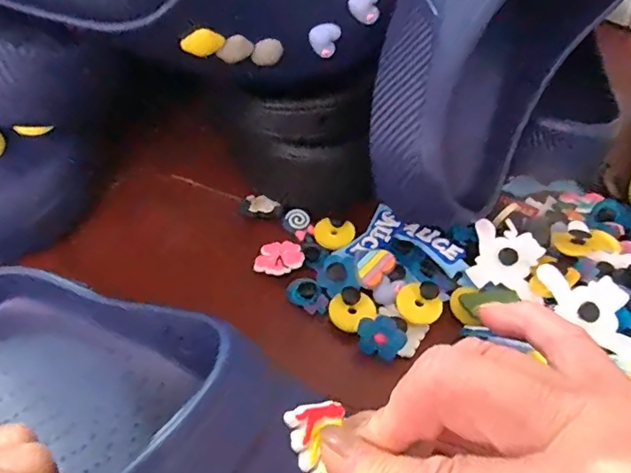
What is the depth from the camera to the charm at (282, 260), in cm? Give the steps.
Edge pixels: (253, 262), (305, 256)
True size across the view ≈ 3.0 cm
Apparent size = √((305 − 253)² + (262 − 256)²) = 52 px
Focal length ≈ 510 px
Depth = focal length × true size ÷ apparent size = 510 × 3.0 ÷ 52 = 29.4 cm
